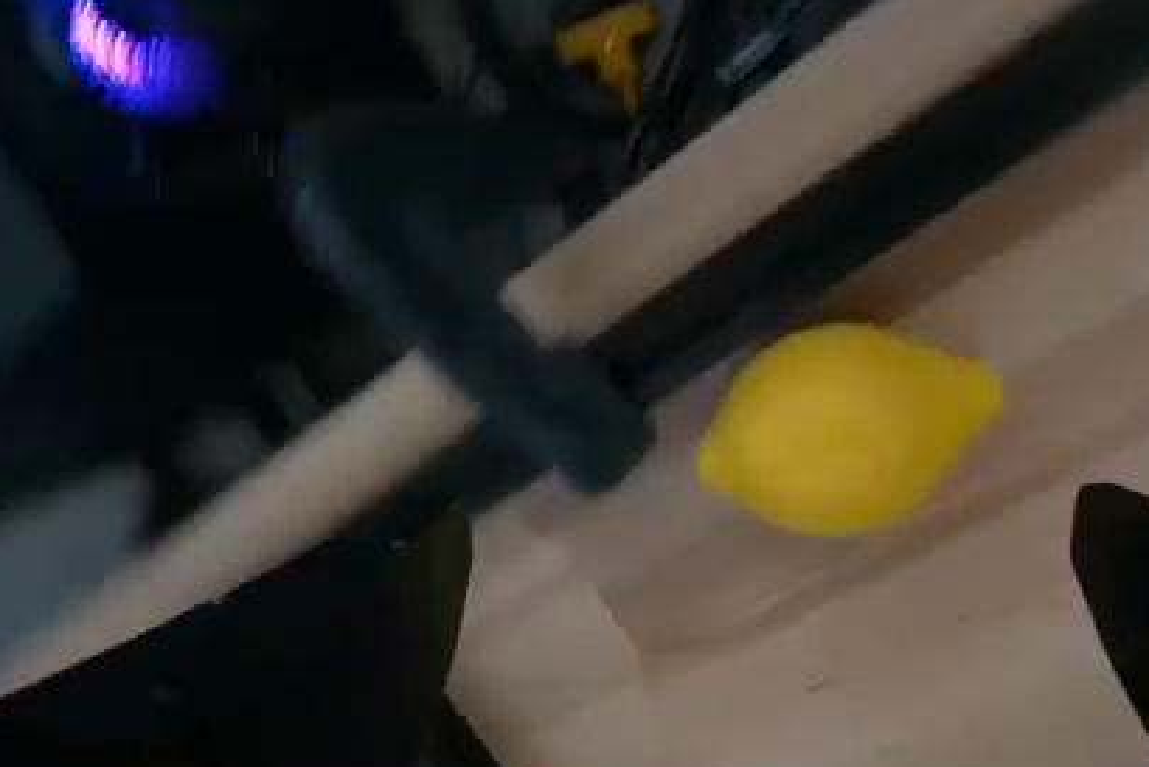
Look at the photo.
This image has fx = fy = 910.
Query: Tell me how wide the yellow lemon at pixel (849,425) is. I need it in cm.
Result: 4.6 centimeters
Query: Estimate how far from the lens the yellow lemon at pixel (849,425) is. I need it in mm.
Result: 174 millimeters
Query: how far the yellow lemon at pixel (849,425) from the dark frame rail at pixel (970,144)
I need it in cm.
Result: 5.8 centimeters
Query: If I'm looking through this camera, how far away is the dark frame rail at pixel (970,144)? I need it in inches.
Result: 6.8 inches
